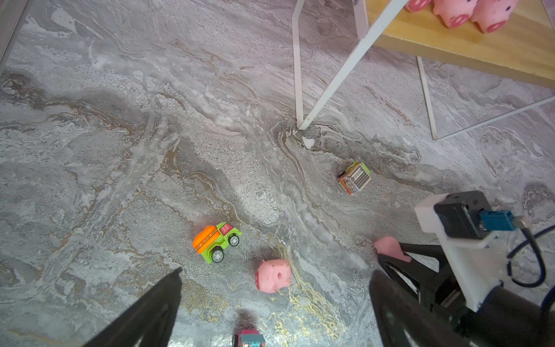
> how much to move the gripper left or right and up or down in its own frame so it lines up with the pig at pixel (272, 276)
left 0.3 cm, down 11.2 cm
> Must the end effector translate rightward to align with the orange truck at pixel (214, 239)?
nope
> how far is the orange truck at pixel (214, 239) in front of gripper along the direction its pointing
10.0 cm
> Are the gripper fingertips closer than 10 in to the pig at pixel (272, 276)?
yep
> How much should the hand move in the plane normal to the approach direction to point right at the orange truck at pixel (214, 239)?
left 6.8 cm, down 7.5 cm
